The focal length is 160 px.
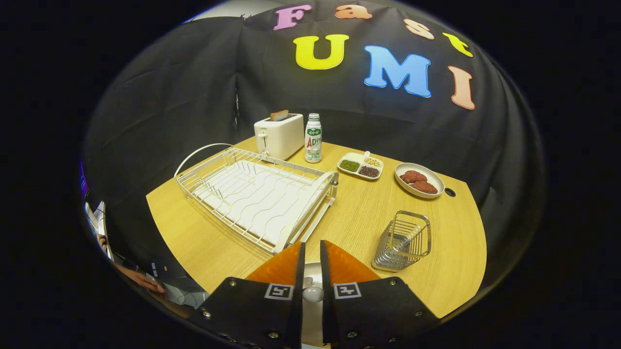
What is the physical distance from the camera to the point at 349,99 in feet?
2.243

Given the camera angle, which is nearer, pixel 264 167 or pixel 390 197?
pixel 390 197

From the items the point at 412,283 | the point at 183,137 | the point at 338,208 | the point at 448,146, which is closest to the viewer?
the point at 412,283

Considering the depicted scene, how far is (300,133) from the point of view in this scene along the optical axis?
616 millimetres

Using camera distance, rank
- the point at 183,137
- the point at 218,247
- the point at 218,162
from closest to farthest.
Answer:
the point at 218,247, the point at 218,162, the point at 183,137

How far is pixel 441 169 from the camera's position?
27.86 inches

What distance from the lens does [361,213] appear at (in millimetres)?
380

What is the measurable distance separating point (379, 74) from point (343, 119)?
34.8cm

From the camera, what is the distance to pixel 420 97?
543 millimetres

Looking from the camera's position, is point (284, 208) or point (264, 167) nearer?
point (284, 208)

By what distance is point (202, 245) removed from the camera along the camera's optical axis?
26.2 cm

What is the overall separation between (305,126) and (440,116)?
0.753 m

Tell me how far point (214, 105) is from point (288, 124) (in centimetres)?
67.7

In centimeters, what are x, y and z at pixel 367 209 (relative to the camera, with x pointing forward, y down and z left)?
(39.2, 8.4, -13.4)

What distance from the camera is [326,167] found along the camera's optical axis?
56.2 cm

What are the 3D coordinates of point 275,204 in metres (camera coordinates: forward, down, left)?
(0.375, 0.067, 0.097)

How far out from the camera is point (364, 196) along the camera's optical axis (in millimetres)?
436

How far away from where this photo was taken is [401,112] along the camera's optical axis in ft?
2.074

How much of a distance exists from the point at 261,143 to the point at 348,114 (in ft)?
1.584

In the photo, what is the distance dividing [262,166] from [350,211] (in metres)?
0.336

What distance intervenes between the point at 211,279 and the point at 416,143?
0.992 meters

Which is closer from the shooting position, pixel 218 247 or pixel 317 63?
pixel 218 247

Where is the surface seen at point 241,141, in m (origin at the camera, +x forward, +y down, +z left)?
(1.050, -0.336, 0.544)
